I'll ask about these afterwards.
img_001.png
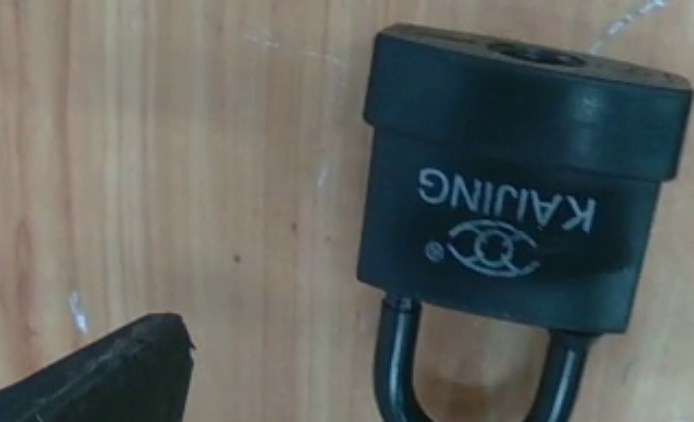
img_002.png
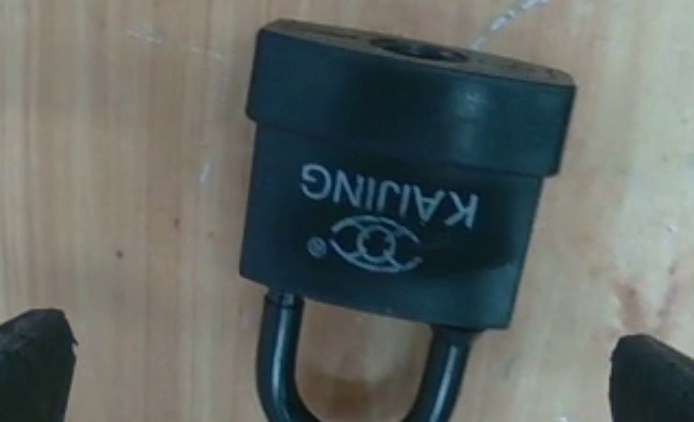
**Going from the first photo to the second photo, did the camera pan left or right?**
Right

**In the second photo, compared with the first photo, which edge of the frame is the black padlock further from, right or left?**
Right

